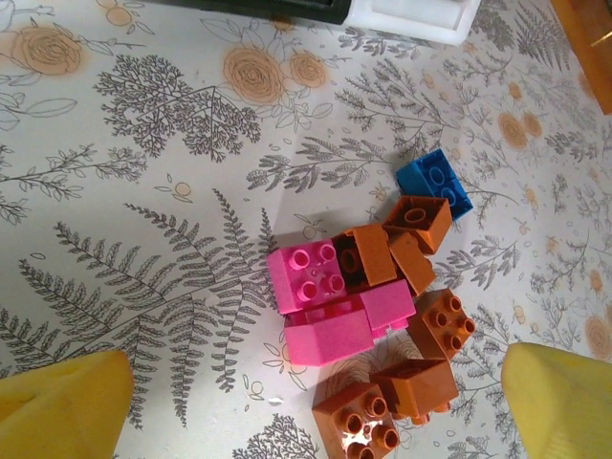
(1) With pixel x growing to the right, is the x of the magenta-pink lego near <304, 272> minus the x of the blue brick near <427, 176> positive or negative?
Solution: Negative.
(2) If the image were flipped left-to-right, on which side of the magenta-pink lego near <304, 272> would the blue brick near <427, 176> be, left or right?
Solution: Left.
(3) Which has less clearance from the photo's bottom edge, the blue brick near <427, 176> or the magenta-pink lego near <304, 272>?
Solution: The magenta-pink lego.
